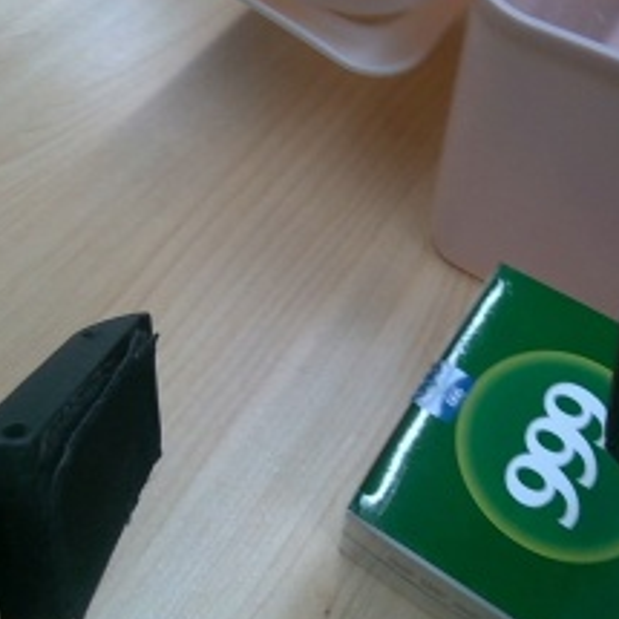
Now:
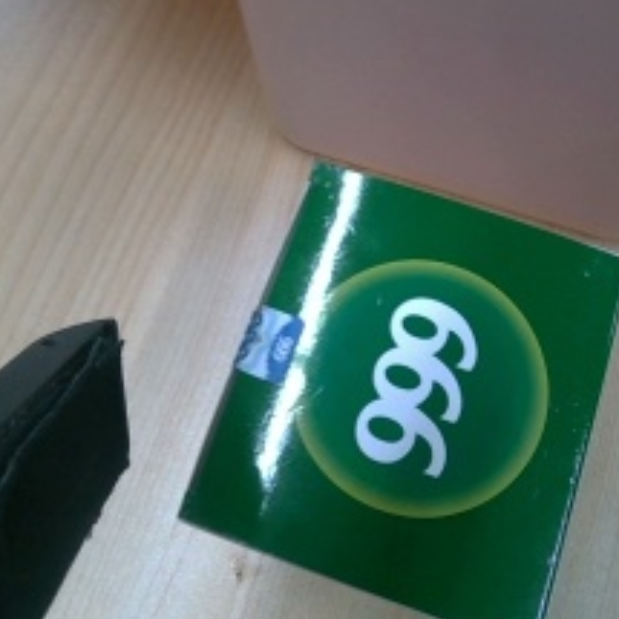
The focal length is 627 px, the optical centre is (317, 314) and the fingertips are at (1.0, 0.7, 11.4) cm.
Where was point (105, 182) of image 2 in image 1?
[280, 251]
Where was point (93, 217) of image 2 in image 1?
[264, 276]
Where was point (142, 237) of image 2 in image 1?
[301, 302]
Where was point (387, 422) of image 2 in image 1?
[532, 473]
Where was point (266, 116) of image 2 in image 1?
[426, 229]
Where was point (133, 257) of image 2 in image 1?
[291, 316]
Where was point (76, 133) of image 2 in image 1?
[264, 208]
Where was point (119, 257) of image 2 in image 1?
[279, 313]
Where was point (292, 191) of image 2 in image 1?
[435, 293]
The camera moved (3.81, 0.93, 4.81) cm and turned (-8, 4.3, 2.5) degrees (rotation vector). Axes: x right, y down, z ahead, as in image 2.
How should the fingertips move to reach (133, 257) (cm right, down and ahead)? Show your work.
In image 1: (291, 316)
Lens distortion: small
With the camera's turn undone = (291, 316) rotated by (8, -4.3, -2.5) degrees = (241, 230)
Disparity in x = 241 - 133 = 108 px
Pixels from centre = 241 - 317 = -76 px
Depth = (focal length × move right - pixels from centre × move ahead) / disparity = (627 × 3.81 - (-76) × 4.81) / 108 = (2388.87 - (-365.56)) / 108 = 2754.43 / 108 = 25.5 cm
Right of the camera = (x - centre x) × depth / focal length = (133 - 317) × 25.5 / 627 = -7.5 cm
Down from the camera = (y - centre y) × depth / focal length = (257 - 314) × 25.5 / 627 = -2.3 cm
Offset = (right, down, depth) - fingertips = (-7.5, -2.3, 25.5) - (1.0, 0.7, 11.4) = (-8.5, -3.0, 14.1) cm
Is that point where the fingertips would close? no
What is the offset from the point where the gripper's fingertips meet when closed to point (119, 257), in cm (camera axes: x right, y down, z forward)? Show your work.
In image 1: (279, 313)
Lens distortion: small
With the camera's turn undone = (279, 313) rotated by (8, -4.3, -2.5) degrees = (229, 227)
Disparity in x = 229 - 119 = 110 px
Pixels from centre = 229 - 317 = -88 px
Depth = (focal length × move right - pixels from centre × move ahead) / disparity = (627 × 3.81 - (-88) × 4.81) / 110 = (2388.87 - (-423.28)) / 110 = 2812.15 / 110 = 25.6 cm
Right of the camera = (x - centre x) × depth / focal length = (119 - 317) × 25.6 / 627 = -8.1 cm
Down from the camera = (y - centre y) × depth / focal length = (257 - 314) × 25.6 / 627 = -2.3 cm
Offset = (right, down, depth) - fingertips = (-8.1, -2.3, 25.6) - (1.0, 0.7, 11.4) = (-9.1, -3.0, 14.2) cm
Is that point where the fingertips would close? no
